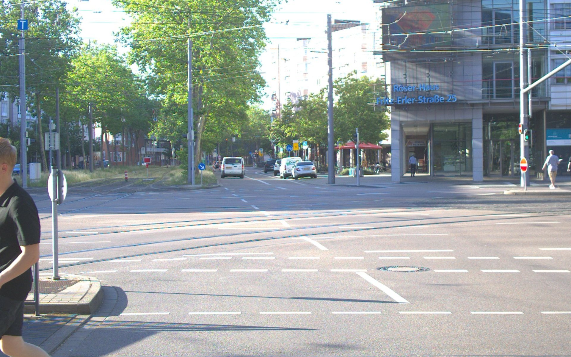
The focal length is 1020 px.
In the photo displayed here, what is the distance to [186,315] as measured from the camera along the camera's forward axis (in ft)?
33.4

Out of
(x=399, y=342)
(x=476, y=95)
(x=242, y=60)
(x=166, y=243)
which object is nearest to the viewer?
(x=399, y=342)

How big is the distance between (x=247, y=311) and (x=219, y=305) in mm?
515

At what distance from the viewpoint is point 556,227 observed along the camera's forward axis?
22436 mm

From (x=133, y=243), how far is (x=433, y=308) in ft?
32.1

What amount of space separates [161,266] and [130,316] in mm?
5000

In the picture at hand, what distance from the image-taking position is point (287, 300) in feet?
36.9

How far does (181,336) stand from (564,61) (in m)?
54.7

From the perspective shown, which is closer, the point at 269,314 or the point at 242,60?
the point at 269,314

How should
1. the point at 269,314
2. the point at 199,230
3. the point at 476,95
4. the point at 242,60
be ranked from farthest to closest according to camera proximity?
the point at 242,60 > the point at 476,95 > the point at 199,230 > the point at 269,314

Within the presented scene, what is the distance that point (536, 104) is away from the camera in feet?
203

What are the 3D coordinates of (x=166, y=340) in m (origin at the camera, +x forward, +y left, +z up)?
(8.75, 1.01, -1.41)

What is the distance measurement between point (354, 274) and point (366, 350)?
18.2 ft

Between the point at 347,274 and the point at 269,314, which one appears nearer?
the point at 269,314

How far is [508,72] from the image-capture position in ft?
237

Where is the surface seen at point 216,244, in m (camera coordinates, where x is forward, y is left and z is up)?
(19.22, 1.25, -1.30)

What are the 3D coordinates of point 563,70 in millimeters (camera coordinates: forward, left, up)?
(60262, -16567, 6110)

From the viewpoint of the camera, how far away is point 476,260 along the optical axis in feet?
51.9

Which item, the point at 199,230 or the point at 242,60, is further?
the point at 242,60

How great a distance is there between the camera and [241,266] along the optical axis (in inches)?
588

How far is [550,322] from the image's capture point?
983 centimetres

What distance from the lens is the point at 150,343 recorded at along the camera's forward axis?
8.71 meters

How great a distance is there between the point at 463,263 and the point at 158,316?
6533 millimetres
